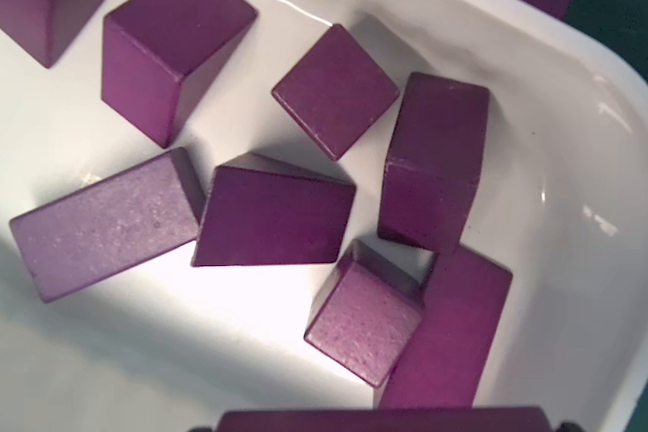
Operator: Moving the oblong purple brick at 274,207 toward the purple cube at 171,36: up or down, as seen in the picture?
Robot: up
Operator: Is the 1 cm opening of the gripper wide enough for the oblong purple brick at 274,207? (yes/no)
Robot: no
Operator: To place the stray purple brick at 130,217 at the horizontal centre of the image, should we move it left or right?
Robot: right
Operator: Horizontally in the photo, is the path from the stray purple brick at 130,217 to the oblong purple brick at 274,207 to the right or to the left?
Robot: right
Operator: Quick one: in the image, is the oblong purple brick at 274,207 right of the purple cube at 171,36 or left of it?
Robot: right
